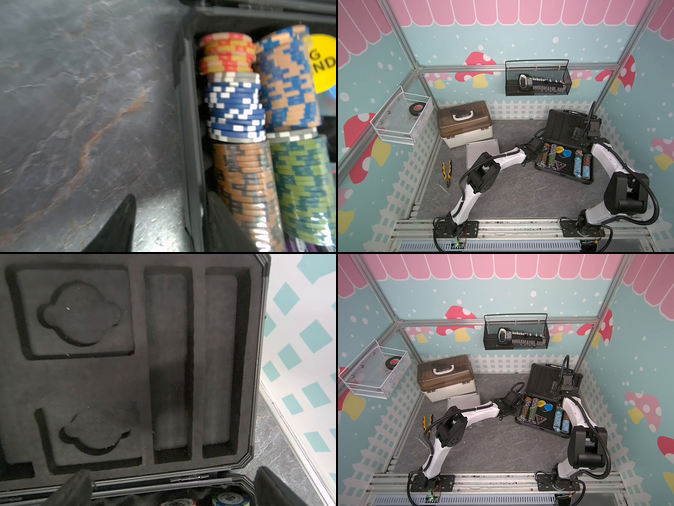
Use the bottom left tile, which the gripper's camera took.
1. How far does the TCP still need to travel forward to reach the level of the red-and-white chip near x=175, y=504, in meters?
0.055 meters
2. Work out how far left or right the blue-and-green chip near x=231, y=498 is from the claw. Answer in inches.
2.6 inches to the right
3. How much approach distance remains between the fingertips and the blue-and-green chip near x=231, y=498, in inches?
2.6 inches
